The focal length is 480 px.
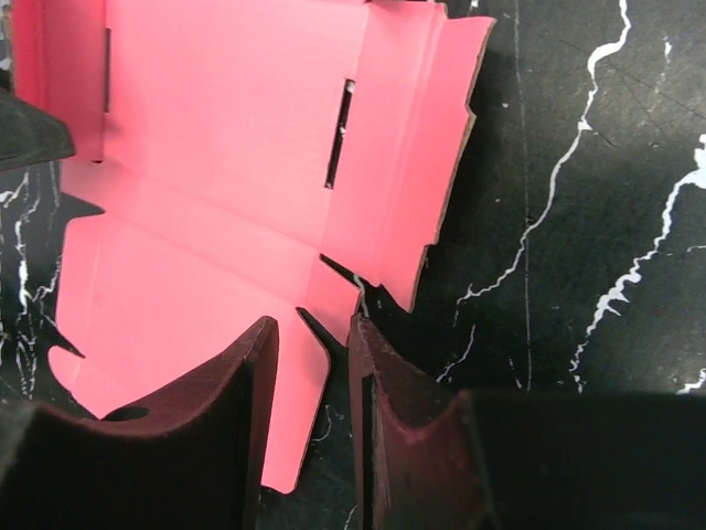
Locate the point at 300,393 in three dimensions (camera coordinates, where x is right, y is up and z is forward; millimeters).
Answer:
(-20, -48, 178)

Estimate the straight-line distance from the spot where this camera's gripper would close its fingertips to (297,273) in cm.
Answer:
3.0

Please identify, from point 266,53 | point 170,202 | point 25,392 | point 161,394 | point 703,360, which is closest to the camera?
point 161,394

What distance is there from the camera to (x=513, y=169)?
0.13 m

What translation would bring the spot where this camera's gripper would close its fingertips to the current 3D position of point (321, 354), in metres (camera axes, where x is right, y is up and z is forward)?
(0.002, -0.013, 0.022)

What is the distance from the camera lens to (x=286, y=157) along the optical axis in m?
0.17

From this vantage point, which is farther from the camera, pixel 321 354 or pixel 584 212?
pixel 321 354

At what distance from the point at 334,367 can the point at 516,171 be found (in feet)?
0.29

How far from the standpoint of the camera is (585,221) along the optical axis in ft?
0.41

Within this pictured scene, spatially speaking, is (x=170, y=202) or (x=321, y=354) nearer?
(x=321, y=354)

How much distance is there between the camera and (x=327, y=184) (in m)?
0.16

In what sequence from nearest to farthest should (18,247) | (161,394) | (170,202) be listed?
1. (161,394)
2. (170,202)
3. (18,247)

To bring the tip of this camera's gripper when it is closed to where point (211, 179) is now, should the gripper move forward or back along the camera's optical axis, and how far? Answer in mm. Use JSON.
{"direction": "forward", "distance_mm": 39}

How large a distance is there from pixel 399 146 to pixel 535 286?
5.6 centimetres

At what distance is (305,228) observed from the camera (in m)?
0.17

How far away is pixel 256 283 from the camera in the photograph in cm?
18.4

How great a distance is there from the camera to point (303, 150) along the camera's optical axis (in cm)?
16.3

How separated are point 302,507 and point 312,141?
0.468ft

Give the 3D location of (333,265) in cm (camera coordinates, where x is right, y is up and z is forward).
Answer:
(-0.7, 0.0, 16.6)

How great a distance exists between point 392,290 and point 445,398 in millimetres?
70

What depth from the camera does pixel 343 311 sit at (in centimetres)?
16.5

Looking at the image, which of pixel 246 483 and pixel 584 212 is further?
pixel 584 212

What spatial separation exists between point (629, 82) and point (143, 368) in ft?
0.72

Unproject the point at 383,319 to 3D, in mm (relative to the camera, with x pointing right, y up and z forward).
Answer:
(10, -18, 159)

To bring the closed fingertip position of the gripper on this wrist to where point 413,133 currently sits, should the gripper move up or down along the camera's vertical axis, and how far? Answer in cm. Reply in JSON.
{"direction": "up", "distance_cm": 5.7}

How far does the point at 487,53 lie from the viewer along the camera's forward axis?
0.13m

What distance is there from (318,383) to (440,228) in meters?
0.07
